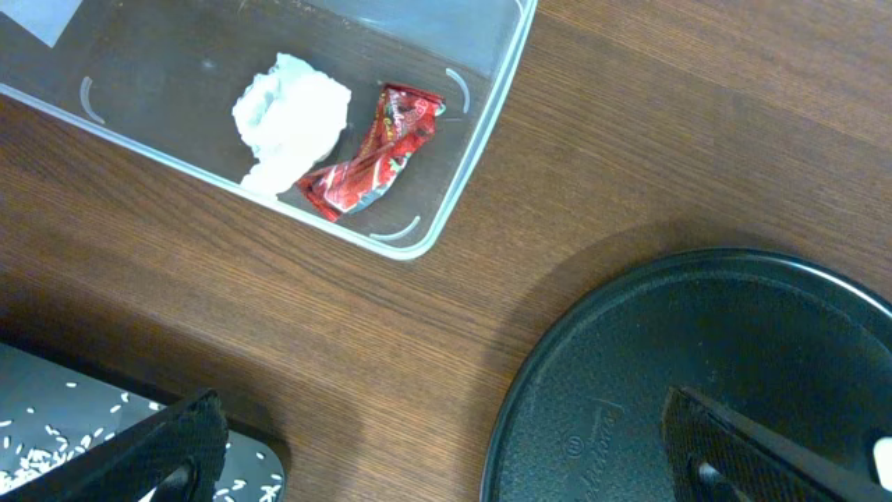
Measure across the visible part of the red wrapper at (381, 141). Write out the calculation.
Actual span ≈ 11.1 cm
Endpoints: (319, 211), (427, 92)
Apparent span = √((427 - 319)² + (211 - 92)²) = 161 px
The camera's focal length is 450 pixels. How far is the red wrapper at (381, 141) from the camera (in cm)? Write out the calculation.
Distance = focal length × actual span / apparent span = 450 × 11.1 / 161 = 31.0 cm
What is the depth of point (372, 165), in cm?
29.7
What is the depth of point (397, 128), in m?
0.306
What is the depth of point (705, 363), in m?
0.319
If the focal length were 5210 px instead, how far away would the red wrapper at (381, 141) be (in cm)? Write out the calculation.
Distance = focal length × actual span / apparent span = 5210 × 11.1 / 161 = 359.2 cm
